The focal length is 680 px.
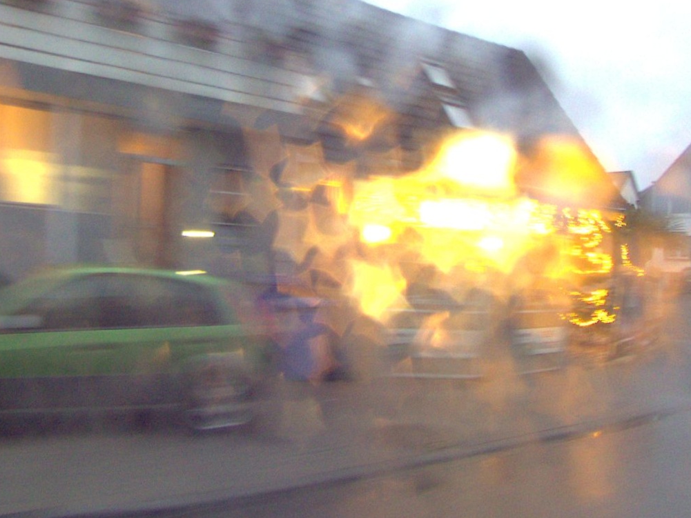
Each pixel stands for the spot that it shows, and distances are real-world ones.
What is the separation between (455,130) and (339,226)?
708cm

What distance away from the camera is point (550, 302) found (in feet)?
34.7

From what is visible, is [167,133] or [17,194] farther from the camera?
[167,133]

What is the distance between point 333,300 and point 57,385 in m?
4.30

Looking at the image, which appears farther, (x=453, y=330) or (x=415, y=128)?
(x=415, y=128)

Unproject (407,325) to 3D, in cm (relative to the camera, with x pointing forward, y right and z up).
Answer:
(923, 81, -87)

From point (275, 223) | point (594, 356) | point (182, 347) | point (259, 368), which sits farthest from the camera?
point (594, 356)

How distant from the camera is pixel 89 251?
29.4ft

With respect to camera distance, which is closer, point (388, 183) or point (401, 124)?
point (388, 183)

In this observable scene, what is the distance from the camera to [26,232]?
8418 mm

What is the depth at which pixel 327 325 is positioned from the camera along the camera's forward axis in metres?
9.16

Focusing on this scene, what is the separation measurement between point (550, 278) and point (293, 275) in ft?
13.1

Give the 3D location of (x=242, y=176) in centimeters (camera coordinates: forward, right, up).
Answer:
(1082, -167, 128)

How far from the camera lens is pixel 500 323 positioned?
31.6ft

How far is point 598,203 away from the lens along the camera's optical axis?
651 inches

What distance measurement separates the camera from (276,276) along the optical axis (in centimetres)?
929

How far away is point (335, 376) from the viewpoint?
912 cm

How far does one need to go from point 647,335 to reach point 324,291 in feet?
25.9

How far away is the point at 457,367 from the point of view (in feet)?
30.8

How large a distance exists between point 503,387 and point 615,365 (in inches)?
135

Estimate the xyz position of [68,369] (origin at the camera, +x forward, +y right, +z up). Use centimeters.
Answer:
(544, -230, -88)

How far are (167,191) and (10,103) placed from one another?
292 centimetres

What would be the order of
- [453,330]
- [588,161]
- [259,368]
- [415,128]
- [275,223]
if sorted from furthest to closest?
[588,161], [415,128], [275,223], [453,330], [259,368]
